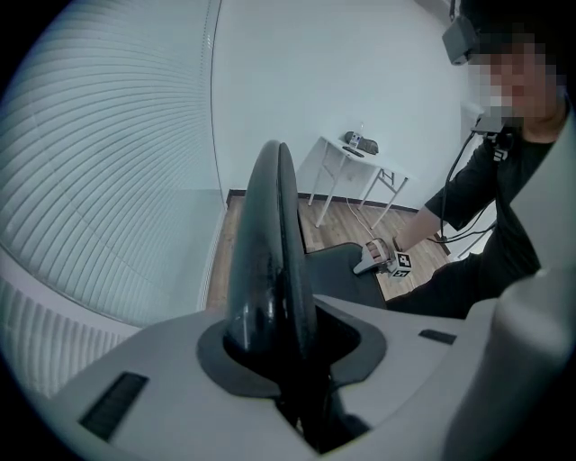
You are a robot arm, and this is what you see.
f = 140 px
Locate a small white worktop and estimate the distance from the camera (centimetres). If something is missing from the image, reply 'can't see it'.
(379,161), 99 cm
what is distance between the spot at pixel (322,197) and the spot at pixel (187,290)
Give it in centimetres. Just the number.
171
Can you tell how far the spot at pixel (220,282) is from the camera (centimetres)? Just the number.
93
